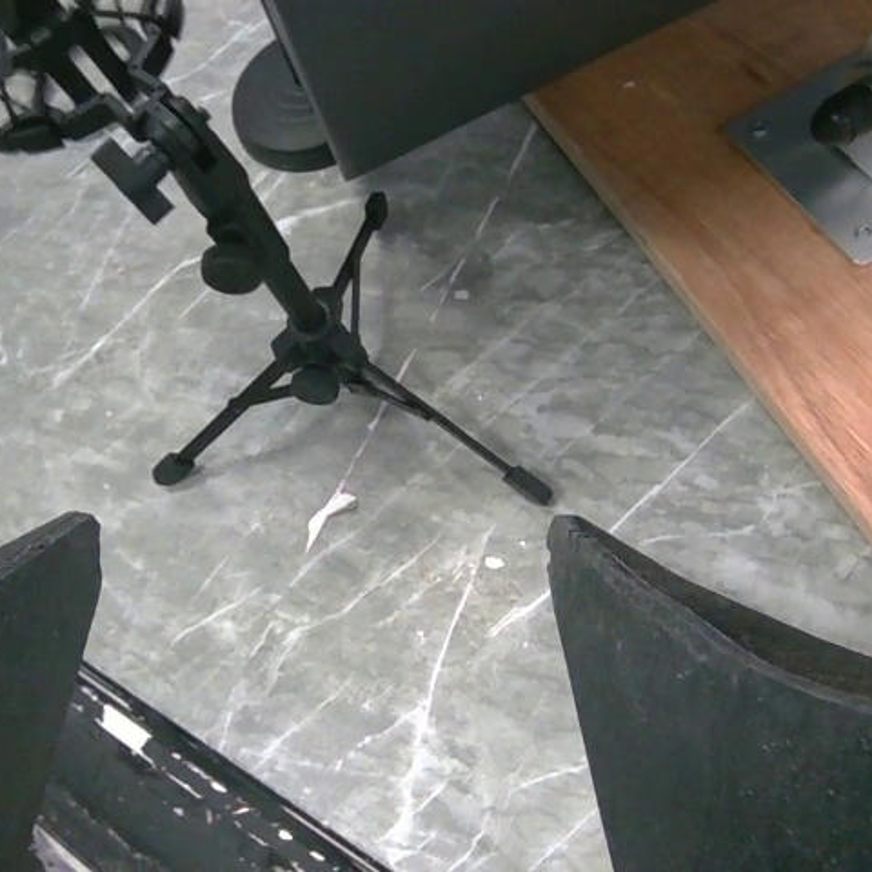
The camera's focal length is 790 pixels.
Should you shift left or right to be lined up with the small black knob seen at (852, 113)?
right
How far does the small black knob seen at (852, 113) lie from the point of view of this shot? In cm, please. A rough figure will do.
33
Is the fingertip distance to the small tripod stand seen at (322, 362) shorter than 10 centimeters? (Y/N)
N
